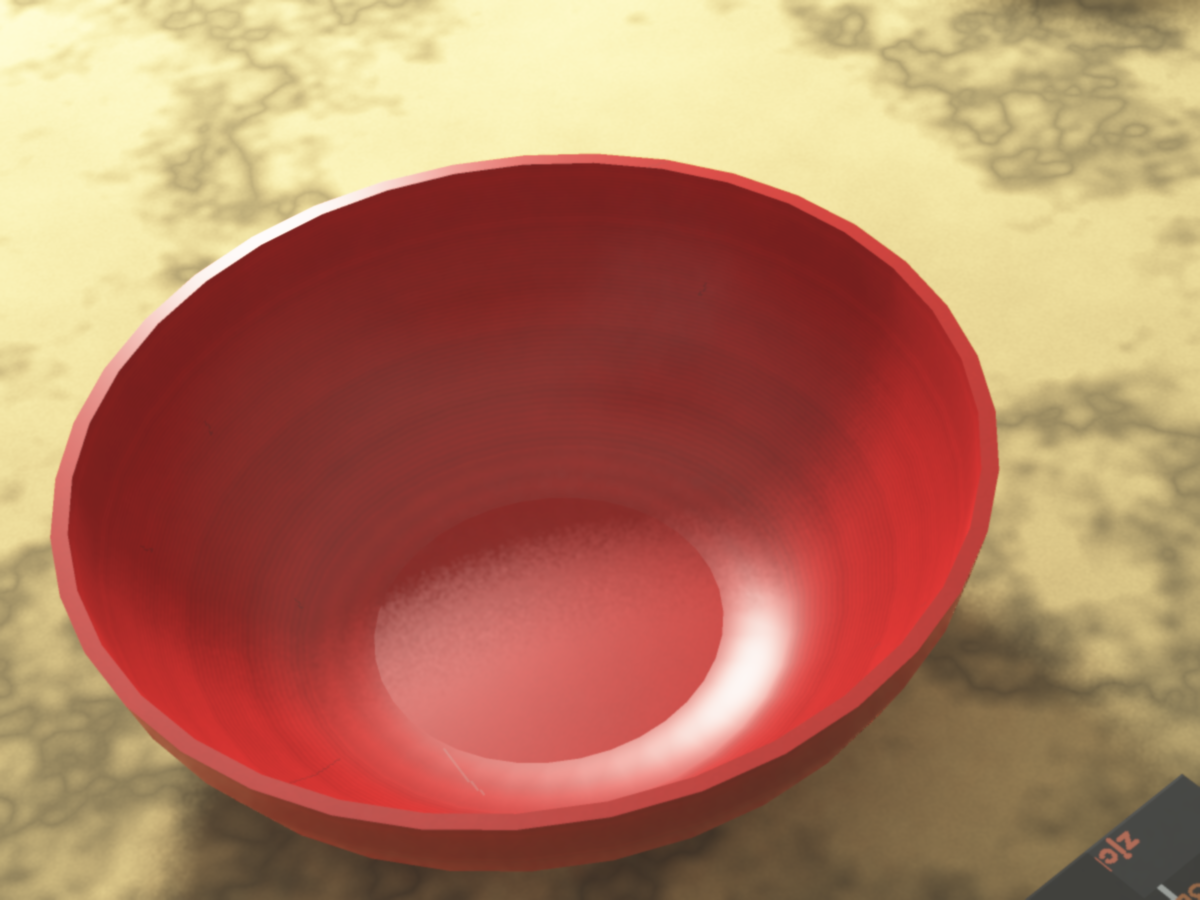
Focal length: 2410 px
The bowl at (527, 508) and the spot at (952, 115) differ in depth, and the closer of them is the bowl at (527, 508).
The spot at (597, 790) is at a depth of 42.1 centimeters.
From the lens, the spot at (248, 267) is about 46.4 centimeters away.
